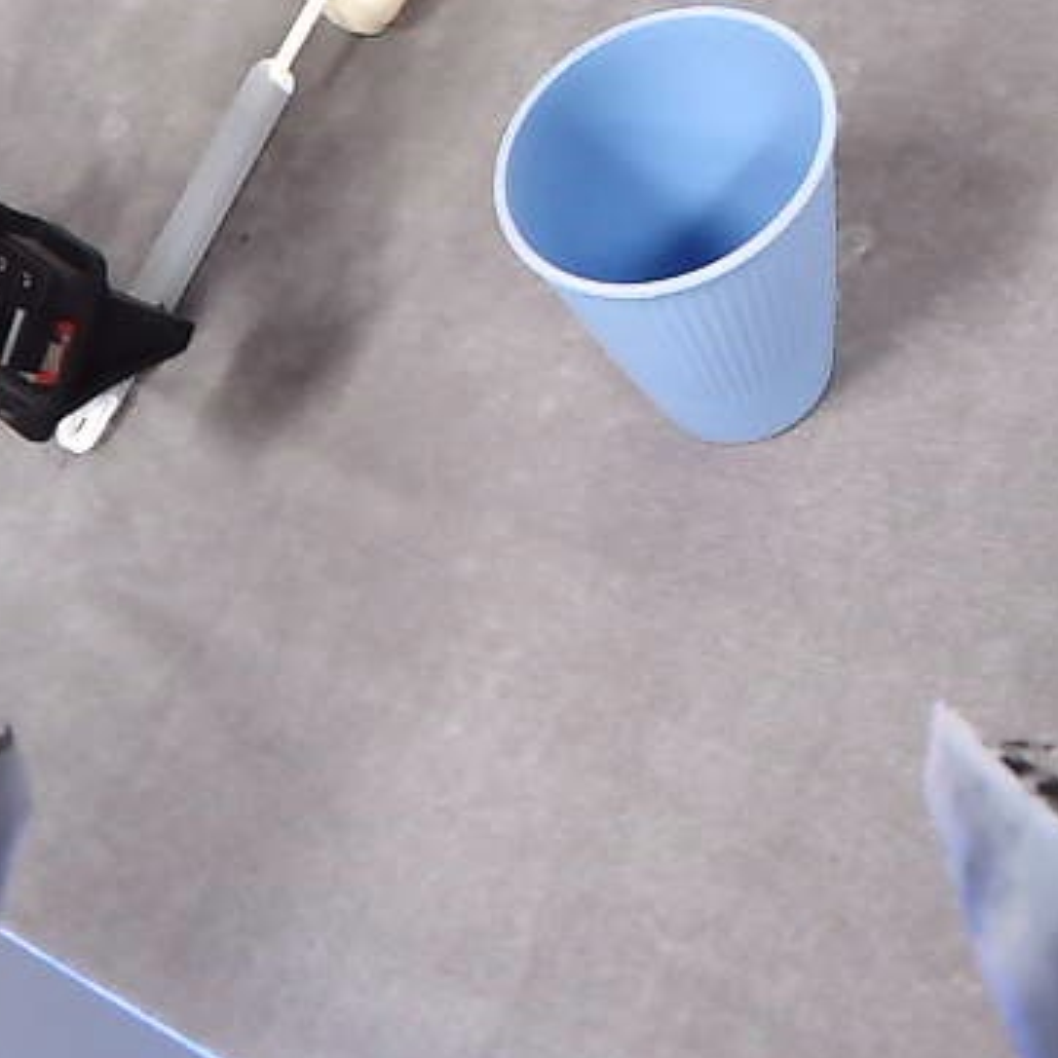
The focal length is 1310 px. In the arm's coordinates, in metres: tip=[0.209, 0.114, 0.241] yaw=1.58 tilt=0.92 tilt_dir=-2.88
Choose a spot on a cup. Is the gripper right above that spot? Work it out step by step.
Cup: pixel (664, 191)
Where the gripper would land: (778, 1045)
Error right in the picture ≈ -0.001 m
Error up in the picture ≈ 0.219 m
Picture right, in the arm's axes = (cos(yaw), sin(yaw)) = (cos(1.58), sin(1.58)) = (-0.009, 1.000)
Picture up, in the arm's axes = (-sin(yaw), cos(yaw)) = (-1.000, -0.009)
Move = error right × picture right + error up × picture up = -0.001 × (-0.009, 1.000) + 0.219 × (-1.000, -0.009) = (-0.219, -0.003) m
Target = tip + move = (0.209, 0.114) + (-0.219, -0.003) = (-0.010, 0.111) m
Length of the move = √((-0.219)² + (-0.003)²) = 0.219 m
Lined up (within 0.02 m)? 0.219 ≥ 0.02, so no
